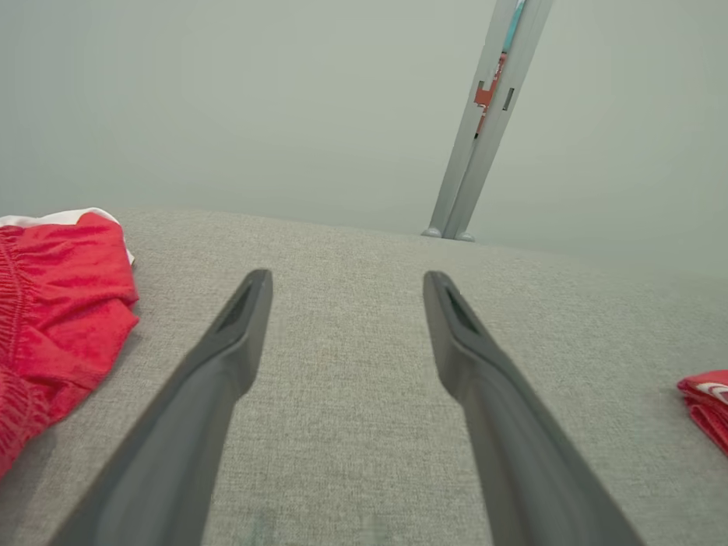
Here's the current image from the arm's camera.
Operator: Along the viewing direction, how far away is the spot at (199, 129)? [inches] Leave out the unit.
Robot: 23.7
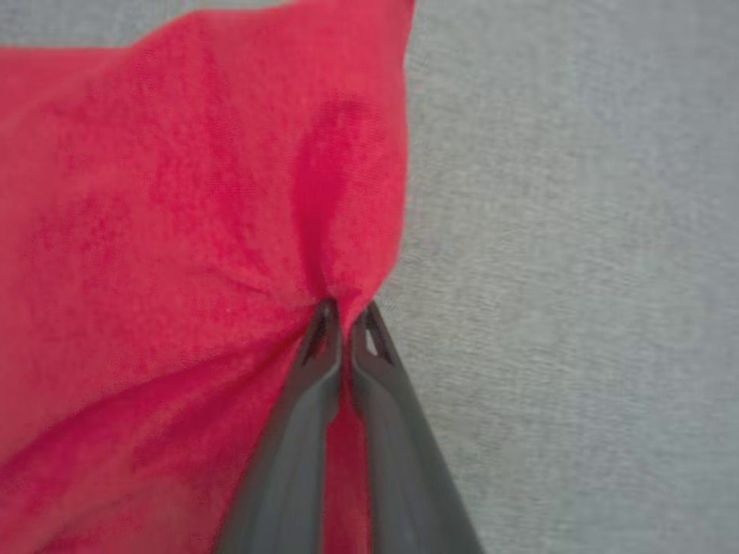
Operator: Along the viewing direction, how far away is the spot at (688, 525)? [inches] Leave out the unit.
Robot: 6.2
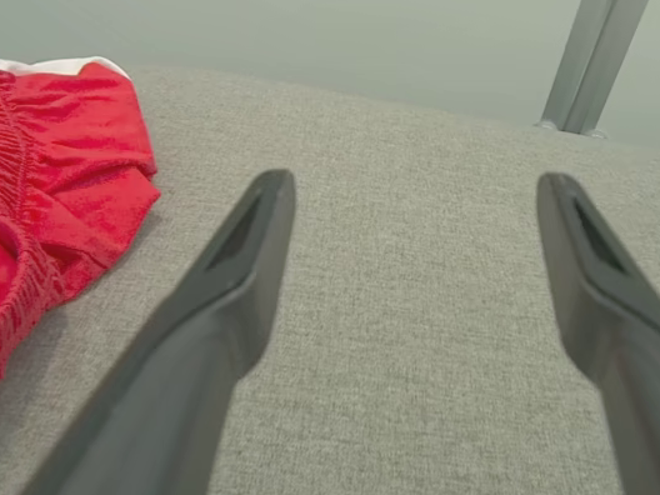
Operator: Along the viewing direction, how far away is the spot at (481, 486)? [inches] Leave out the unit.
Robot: 8.5
